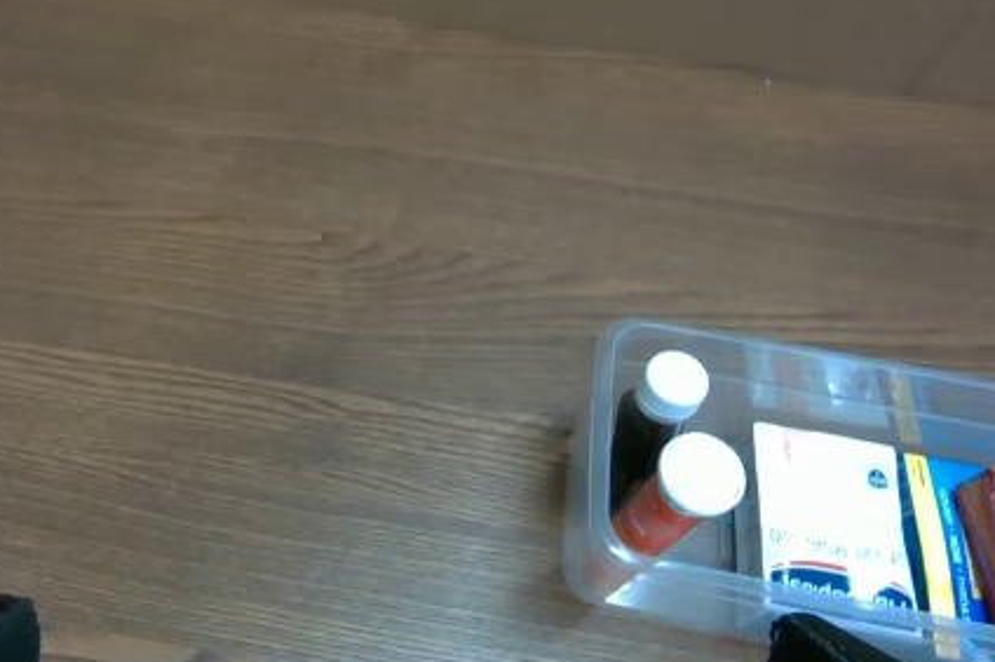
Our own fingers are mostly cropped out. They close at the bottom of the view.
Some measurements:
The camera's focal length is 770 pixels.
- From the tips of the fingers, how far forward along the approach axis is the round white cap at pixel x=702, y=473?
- The forward offset of the round white cap at pixel x=702, y=473 from the gripper's fingertips along the gripper's pointing direction is 18.5 cm.
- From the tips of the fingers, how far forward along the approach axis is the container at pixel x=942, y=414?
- The forward offset of the container at pixel x=942, y=414 from the gripper's fingertips along the gripper's pointing direction is 28.6 cm.
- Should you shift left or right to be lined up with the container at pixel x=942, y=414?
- With the gripper as reference, the container at pixel x=942, y=414 sits to the right.
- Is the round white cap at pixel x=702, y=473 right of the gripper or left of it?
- In this image, the round white cap at pixel x=702, y=473 sits on the gripper's right.
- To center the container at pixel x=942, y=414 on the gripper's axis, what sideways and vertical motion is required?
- The sideways and vertical offset from the gripper's axis to the container at pixel x=942, y=414 is 29.2 cm right and 12.8 cm down.
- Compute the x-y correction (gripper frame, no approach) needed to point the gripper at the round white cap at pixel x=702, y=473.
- Aligning the claw with the round white cap at pixel x=702, y=473 in the gripper's own frame takes 12.1 cm right and 9.8 cm down.
